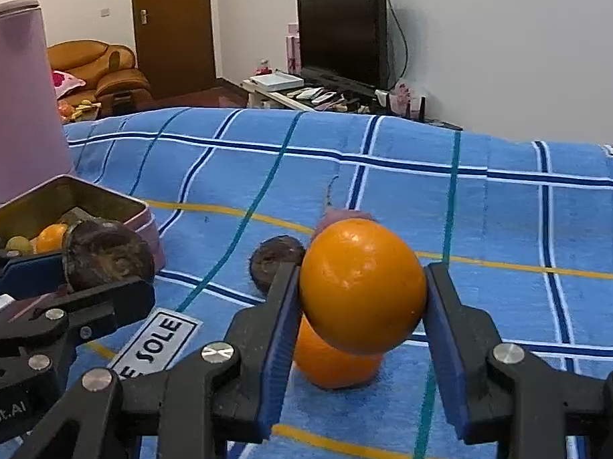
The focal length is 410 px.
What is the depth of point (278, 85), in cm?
228.1
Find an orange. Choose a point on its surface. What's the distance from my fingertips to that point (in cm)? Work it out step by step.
Where the fingertips would meet: at (363, 282), depth ≈ 12.9 cm
Orange: at (363, 294), depth ≈ 9.9 cm
Forward = object depth − fingertip depth = 9.9 − 12.9 = -3.0 cm
Right of the fingertips ≈ 0.0 cm
Down from the fingertips ≈ -0.5 cm
Distance = √(forward² + right² + down²) = √((-3.0)² + 0.0² + (-0.5)²) = 3.0 cm
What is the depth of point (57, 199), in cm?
31.4
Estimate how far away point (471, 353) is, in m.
0.075
